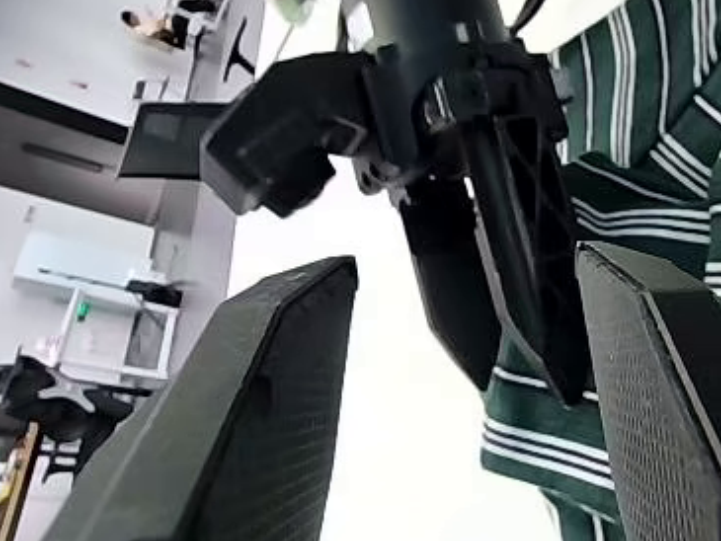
- d(the spot at pixel (382, 40), the spot at pixel (291, 103)) (centimeters): 3
- Euclidean distance the spot at pixel (439, 275) to the spot at pixel (639, 320) (centimeters): 13
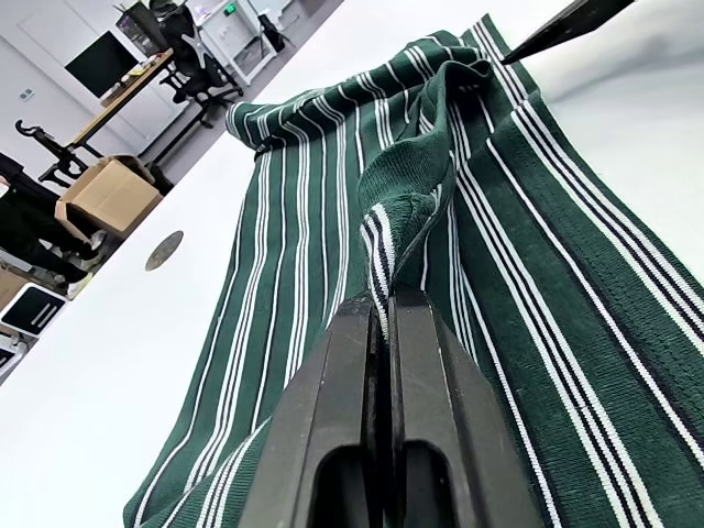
- d(the spot at pixel (271, 146), the T-shirt seen at (402, 213)) (centimeters): 32
- Euclidean distance the spot at pixel (251, 290) to the spot at pixel (689, 228) (centimeters): 25
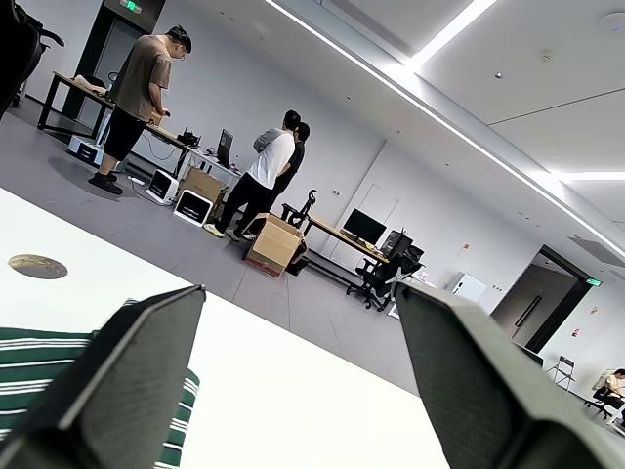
- d(the spot at pixel (225, 381), the spot at pixel (153, 363)) (centimeters): 30
- Euclidean distance the spot at pixel (247, 317) to the spot at pixel (43, 408) (centimeters): 46
